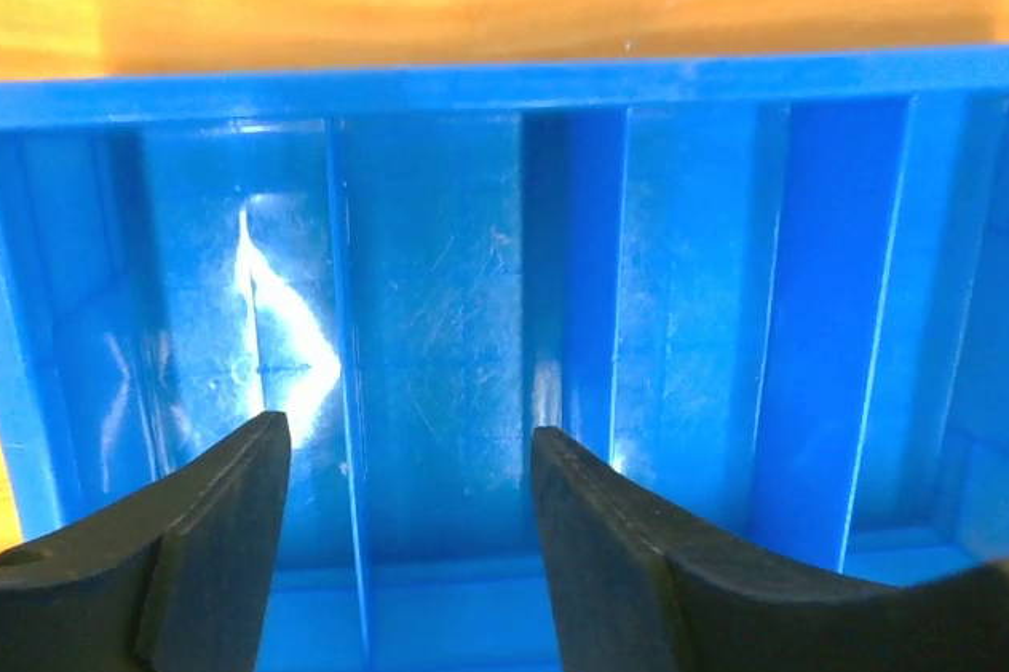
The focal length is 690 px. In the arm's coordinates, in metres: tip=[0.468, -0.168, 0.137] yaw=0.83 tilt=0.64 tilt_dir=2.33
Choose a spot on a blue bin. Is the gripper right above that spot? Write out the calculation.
Blue bin: at (719, 259)
Spot straight below the gripper: (394, 322)
Error right in the picture ≈ 0.123 m
Error up in the picture ≈ 0.026 m
Picture right, in the arm's axes = (cos(yaw), sin(yaw)) = (cos(0.83), sin(0.83)) = (0.675, 0.738)
Picture up, in the arm's axes = (-sin(yaw), cos(yaw)) = (-0.738, 0.675)
Move = error right × picture right + error up × picture up = 0.123 × (0.675, 0.738) + 0.026 × (-0.738, 0.675) = (0.064, 0.108) m
New position = tip + move = (0.468, -0.168) + (0.064, 0.108) = (0.532, -0.060) m
Distance to move = √(0.064² + 0.108²) = 0.126 m
Lined up (within 0.02 m)? 0.126 ≥ 0.02, so no
